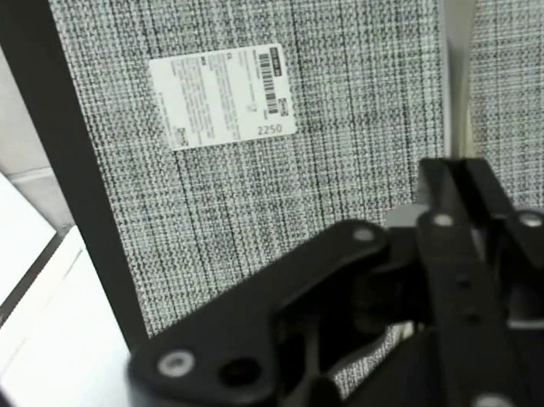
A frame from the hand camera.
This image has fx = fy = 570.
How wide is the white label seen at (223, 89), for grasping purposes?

Just about 0.061 meters.

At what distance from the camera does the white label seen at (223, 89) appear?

0.264 meters from the camera.

